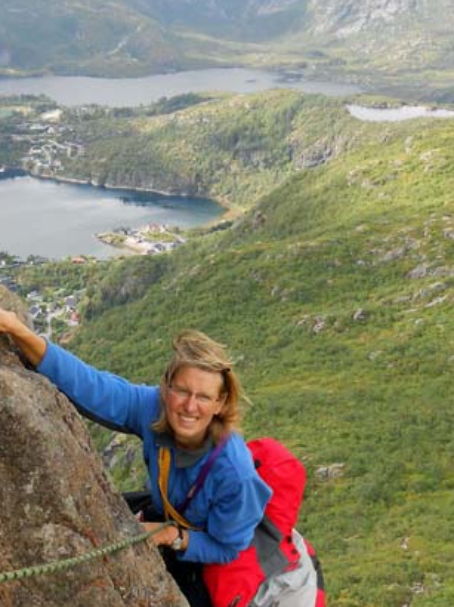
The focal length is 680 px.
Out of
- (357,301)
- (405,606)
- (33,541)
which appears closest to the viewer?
(33,541)

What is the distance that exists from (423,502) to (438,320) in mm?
29437

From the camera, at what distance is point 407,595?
25.8 m

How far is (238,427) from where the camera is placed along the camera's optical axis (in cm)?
612

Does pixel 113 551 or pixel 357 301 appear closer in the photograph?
pixel 113 551

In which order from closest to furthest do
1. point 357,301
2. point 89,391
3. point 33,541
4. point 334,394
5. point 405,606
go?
point 33,541 < point 89,391 < point 405,606 < point 334,394 < point 357,301

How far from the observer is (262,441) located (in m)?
6.51

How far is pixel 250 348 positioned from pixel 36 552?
7064cm

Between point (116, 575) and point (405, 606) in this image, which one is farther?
point (405, 606)

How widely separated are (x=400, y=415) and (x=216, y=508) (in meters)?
44.0

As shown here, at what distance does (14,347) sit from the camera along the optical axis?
6.60m

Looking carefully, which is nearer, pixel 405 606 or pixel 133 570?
pixel 133 570

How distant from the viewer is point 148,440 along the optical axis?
20.9 ft

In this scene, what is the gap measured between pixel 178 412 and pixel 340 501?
35.4 m

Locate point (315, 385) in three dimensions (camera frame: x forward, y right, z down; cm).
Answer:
(5933, 778, 724)

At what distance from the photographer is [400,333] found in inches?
2503

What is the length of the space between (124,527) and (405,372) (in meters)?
52.2

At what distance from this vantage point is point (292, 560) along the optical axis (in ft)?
21.5

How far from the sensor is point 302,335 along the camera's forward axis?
72606mm

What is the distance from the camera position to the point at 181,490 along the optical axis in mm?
6209

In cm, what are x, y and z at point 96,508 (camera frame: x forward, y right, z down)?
(588, -114, 180)

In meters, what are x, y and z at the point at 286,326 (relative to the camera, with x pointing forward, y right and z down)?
(75.99, 6.62, 2.62)

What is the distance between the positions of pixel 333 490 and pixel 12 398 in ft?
121
